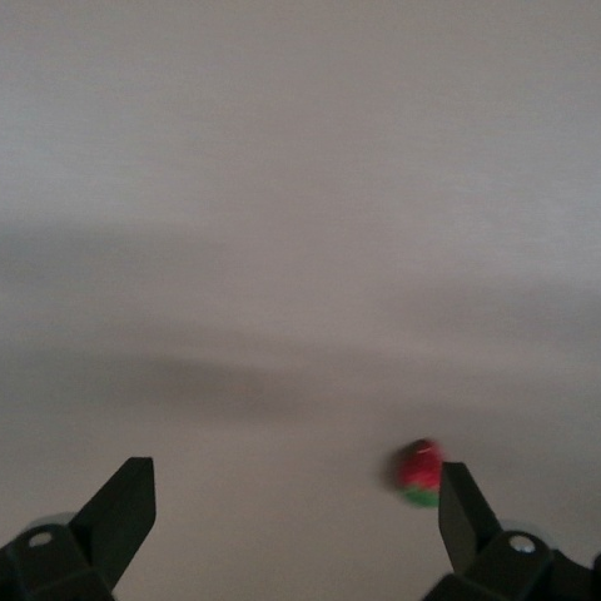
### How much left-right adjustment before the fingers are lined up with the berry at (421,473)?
Best guess: 0.064 m right.

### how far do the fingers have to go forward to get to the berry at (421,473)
The berry at (421,473): 0.113 m.

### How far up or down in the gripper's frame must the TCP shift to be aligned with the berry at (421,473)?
Move 0.045 m down.

